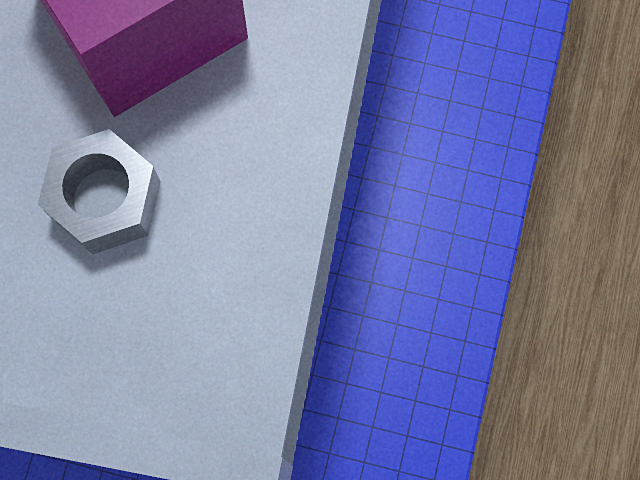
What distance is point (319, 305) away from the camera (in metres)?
0.598

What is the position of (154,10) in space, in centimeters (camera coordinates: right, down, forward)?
(-5.6, -7.8, 36.0)

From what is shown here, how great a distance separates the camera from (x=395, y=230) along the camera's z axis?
2.048ft

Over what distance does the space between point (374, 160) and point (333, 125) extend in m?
0.219

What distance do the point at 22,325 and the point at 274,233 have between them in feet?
0.332

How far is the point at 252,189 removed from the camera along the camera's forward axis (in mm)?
410

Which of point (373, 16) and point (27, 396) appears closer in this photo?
point (27, 396)

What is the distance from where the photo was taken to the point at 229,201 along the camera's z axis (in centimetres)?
40.9

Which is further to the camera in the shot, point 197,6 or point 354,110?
point 354,110

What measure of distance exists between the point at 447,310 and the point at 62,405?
0.921 feet

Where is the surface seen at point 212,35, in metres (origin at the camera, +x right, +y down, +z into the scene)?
(-0.041, -0.078, 0.402)

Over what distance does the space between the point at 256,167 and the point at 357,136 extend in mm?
233

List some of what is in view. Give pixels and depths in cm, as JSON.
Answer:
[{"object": "nut", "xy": [87, 162], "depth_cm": 39.9}]

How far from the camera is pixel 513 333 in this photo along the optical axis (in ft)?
4.456

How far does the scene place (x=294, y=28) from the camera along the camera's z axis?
1.396 feet

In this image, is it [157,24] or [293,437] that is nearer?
[157,24]

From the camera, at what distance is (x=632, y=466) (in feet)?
4.335

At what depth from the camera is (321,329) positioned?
24.04 inches
